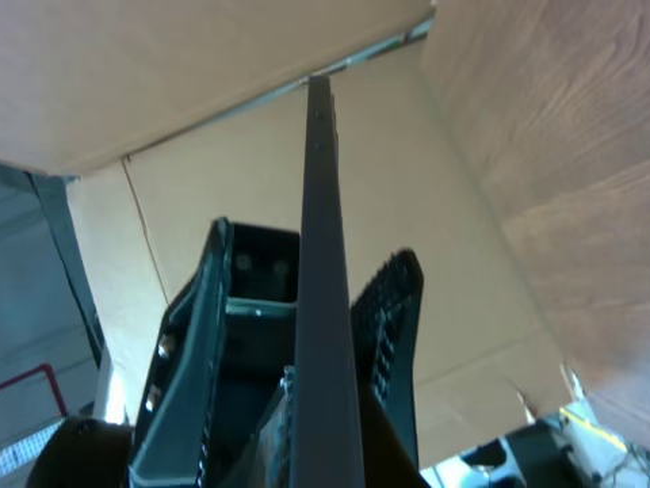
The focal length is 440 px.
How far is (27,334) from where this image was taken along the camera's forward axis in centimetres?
288.9

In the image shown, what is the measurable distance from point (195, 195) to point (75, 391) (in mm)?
2649

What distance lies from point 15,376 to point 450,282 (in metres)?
3.011

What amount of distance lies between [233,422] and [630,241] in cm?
53.8

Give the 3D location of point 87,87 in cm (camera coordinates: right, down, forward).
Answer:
(-34.9, -23.0, 65.3)

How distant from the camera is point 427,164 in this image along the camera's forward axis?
2.978 ft

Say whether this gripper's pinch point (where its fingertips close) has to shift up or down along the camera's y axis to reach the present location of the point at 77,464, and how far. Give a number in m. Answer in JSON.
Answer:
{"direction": "down", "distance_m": 0.067}

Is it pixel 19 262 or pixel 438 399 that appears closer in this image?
pixel 438 399

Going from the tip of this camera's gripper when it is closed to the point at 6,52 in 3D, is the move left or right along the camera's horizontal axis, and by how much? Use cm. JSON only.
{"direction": "left", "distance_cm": 38.2}

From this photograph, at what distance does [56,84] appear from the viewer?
61.9cm

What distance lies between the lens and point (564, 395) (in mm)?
841

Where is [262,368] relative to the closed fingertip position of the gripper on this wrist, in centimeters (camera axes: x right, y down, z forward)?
(-2.8, 1.5, 8.1)

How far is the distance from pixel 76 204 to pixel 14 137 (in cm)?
25.0

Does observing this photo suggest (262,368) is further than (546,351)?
No

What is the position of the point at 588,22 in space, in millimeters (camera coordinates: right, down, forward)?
(268, -225, 434)

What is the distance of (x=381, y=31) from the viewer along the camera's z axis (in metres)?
0.836

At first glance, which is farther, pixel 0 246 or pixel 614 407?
pixel 0 246

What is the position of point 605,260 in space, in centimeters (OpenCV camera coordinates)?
(37.8, 2.3, 57.5)

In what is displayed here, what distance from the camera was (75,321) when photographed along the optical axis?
3.011 metres

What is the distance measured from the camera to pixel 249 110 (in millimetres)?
937

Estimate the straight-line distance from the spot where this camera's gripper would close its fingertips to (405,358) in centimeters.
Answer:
3.9

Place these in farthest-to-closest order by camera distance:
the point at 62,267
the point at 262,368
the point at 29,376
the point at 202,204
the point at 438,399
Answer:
the point at 62,267 > the point at 29,376 > the point at 202,204 > the point at 438,399 > the point at 262,368

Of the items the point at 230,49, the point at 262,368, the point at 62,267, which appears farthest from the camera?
the point at 62,267

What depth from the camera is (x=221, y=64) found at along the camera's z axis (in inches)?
29.02

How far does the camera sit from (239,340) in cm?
18.1

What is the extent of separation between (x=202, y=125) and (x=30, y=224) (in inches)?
106.16

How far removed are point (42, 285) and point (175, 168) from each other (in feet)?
8.592
